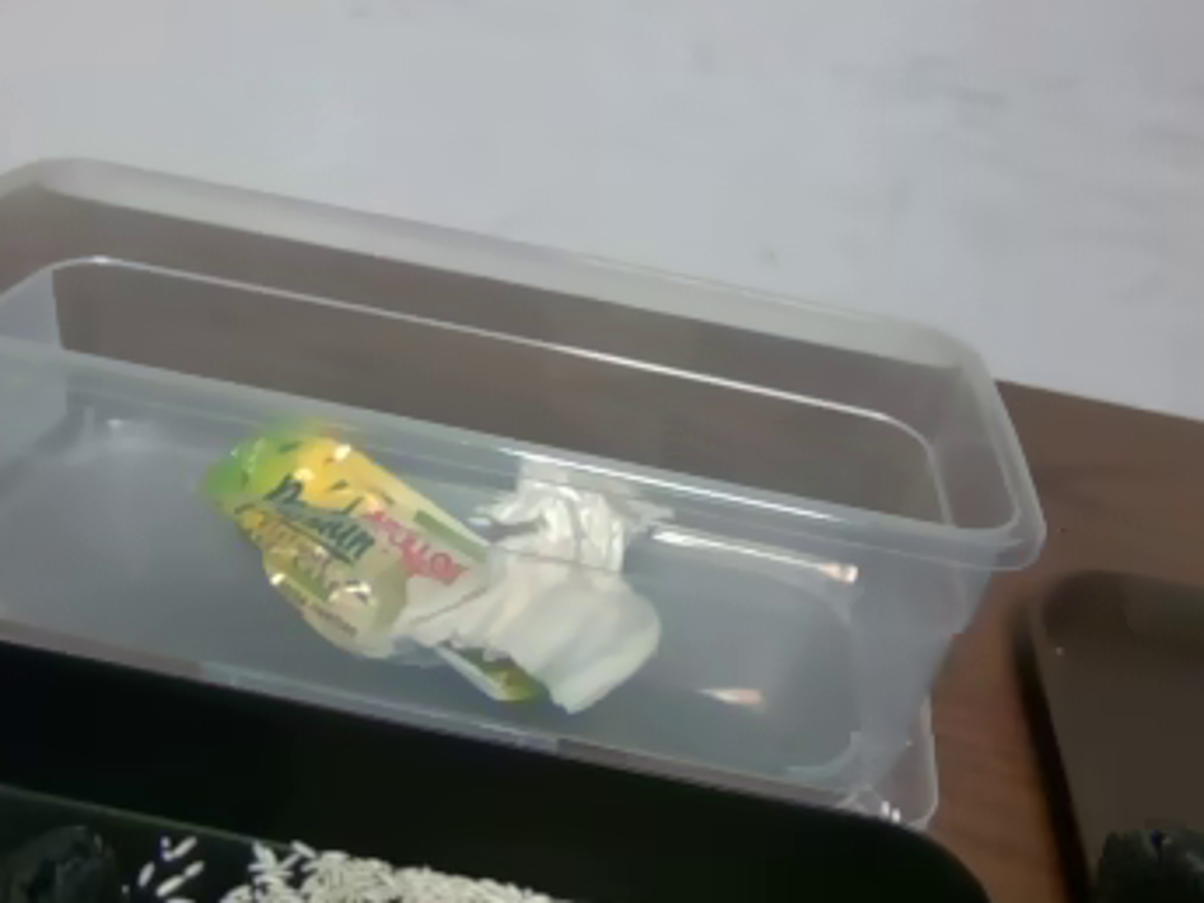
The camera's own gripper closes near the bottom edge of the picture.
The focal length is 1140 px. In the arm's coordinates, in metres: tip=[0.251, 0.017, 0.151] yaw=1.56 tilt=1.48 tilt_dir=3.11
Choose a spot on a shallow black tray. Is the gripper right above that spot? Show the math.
Shallow black tray: pixel (351, 733)
Spot straight below the gripper: below the picture
Error right in the picture ≈ -0.037 m
Error up in the picture ≈ 0.138 m
Picture right, in the arm's axes = (cos(yaw), sin(yaw)) = (cos(1.56), sin(1.56)) = (0.011, 1.000)
Picture up, in the arm's axes = (-sin(yaw), cos(yaw)) = (-1.000, 0.011)
Move = error right × picture right + error up × picture up = -0.037 × (0.011, 1.000) + 0.138 × (-1.000, 0.011) = (-0.138, -0.035) m
Goal = tip + move = (0.251, 0.017) + (-0.138, -0.035) = (0.113, -0.018) m
Distance to move = √((-0.138)² + (-0.035)²) = 0.142 m
Lined up (within 0.02 m)? 0.142 ≥ 0.02, so no
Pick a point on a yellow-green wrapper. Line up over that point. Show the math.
Yellow-green wrapper: pixel (355, 533)
Spot straight below the gripper: below the picture
Error right in the picture ≈ -0.047 m
Error up in the picture ≈ 0.182 m
Picture right, in the arm's axes = (cos(yaw), sin(yaw)) = (cos(1.56), sin(1.56)) = (0.011, 1.000)
Picture up, in the arm's axes = (-sin(yaw), cos(yaw)) = (-1.000, 0.011)
Move = error right × picture right + error up × picture up = -0.047 × (0.011, 1.000) + 0.182 × (-1.000, 0.011) = (-0.183, -0.045) m
Goal = tip + move = (0.251, 0.017) + (-0.183, -0.045) = (0.068, -0.028) m
Distance to move = √((-0.183)² + (-0.045)²) = 0.188 m
Lined up before the move (within 0.02 m)? 0.188 ≥ 0.02, so no
